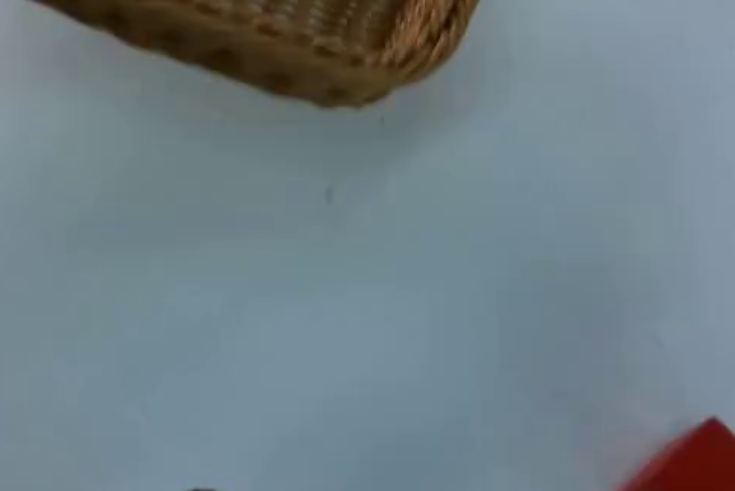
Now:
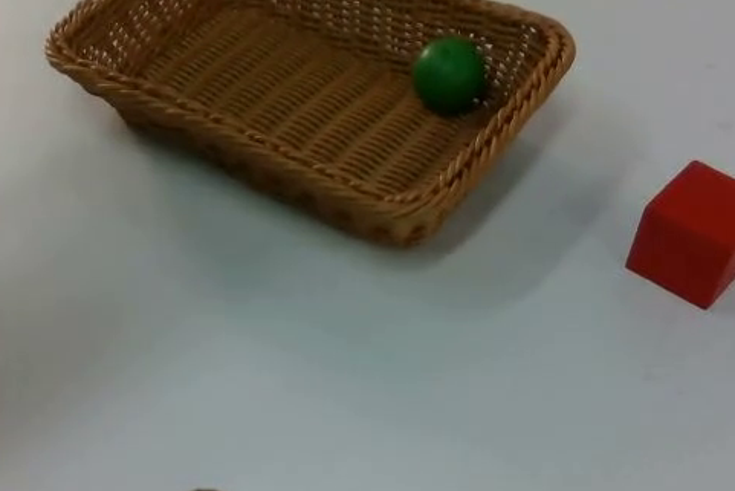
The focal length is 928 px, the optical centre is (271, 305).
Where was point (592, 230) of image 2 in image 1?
[583, 436]
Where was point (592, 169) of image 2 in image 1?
[599, 343]
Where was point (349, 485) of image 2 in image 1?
out of view
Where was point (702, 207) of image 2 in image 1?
[709, 488]
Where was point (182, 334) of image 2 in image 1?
out of view
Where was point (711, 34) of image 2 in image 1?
out of view
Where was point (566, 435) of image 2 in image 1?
out of view
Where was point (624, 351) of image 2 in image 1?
out of view
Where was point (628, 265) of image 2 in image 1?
out of view
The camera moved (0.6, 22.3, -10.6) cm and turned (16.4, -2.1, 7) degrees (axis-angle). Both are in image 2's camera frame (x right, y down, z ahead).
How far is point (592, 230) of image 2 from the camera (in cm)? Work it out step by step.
Match in image 1: (583, 436)
Lens distortion: small
Without the rotation = (583, 436) rotated by (-16.4, 2.1, -7) degrees = (681, 683)
Parallax in y = 683 − 230 = 453 px
Pixels from centre = 683 − 305 = 378 px
Depth = (focal length × move down − pixels from centre × move ahead) / parallax = (928 × 22.3 − 378 × (-10.6)) / 453 = (20694.4 − (-4006.8)) / 453 = 24701.2 / 453 = 54.5 cm
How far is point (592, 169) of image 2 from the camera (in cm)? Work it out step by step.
Match in image 1: (599, 343)
Lens distortion: small
Without the rotation = (599, 343) rotated by (-16.4, 2.1, -7) degrees = (674, 575)
Parallax in y = 575 − 169 = 406 px
Pixels from centre = 575 − 305 = 270 px
Depth = (focal length × move down − pixels from centre × move ahead) / parallax = (928 × 22.3 − 270 × (-10.6)) / 406 = (20694.4 − (-2862)) / 406 = 23556.4 / 406 = 58.0 cm
